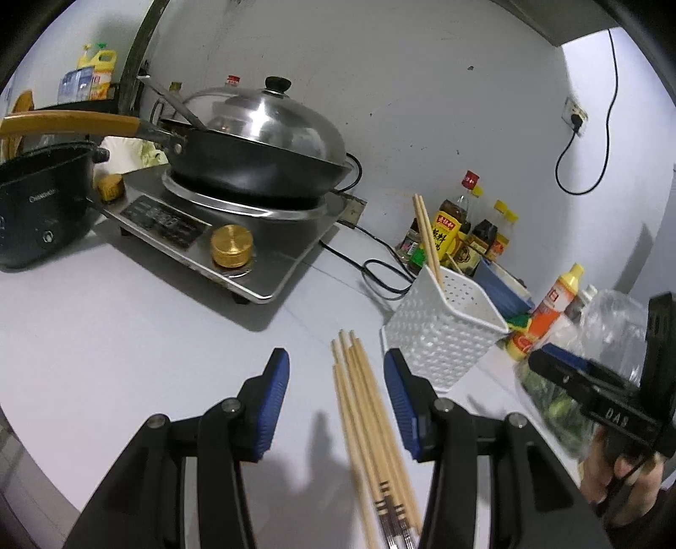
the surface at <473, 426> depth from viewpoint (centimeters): 6
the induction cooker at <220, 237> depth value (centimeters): 21
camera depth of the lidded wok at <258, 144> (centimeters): 23
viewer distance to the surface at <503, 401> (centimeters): 32
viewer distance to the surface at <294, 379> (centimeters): 24
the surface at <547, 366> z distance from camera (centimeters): 14
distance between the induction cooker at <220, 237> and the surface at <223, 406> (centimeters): 18
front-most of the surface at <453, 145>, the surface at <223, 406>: surface at <223, 406>
